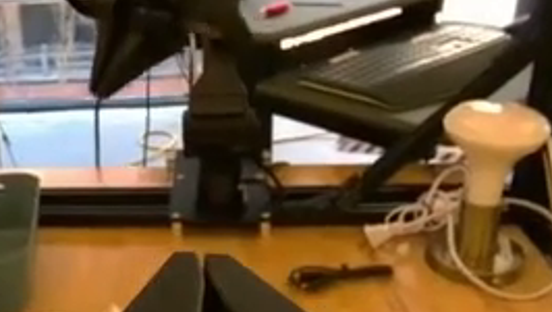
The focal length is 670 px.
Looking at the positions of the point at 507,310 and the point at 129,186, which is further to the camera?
the point at 129,186

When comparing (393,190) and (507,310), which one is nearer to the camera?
(507,310)

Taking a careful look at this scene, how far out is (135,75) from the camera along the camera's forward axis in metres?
0.553

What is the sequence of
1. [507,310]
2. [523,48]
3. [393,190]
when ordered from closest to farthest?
[507,310]
[523,48]
[393,190]

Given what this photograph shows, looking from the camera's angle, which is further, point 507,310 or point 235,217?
point 235,217

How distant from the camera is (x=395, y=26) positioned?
1.362m

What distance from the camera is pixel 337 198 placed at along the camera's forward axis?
2.763 feet

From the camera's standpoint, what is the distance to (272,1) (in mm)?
1317

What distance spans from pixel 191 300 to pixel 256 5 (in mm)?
1236

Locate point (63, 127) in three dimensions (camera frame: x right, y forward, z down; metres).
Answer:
(-1.053, 3.212, -0.140)

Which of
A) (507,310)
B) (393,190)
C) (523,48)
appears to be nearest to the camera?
(507,310)

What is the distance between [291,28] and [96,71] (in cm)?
64.9

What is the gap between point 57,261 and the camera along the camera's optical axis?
0.744 meters

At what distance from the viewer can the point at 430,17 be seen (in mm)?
1428

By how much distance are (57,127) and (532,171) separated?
9.001 ft

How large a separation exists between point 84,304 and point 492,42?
2.839 feet

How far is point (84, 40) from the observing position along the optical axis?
135.94 inches

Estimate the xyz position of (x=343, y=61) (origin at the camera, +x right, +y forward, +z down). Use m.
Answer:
(0.105, 1.168, -0.157)

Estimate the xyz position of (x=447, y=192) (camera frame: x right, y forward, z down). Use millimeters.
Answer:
(196, 855, 44)

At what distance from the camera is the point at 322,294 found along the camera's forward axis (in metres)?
0.715

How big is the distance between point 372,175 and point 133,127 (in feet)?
8.230

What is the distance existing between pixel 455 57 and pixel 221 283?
3.680 ft

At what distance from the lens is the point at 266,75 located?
116.1 cm
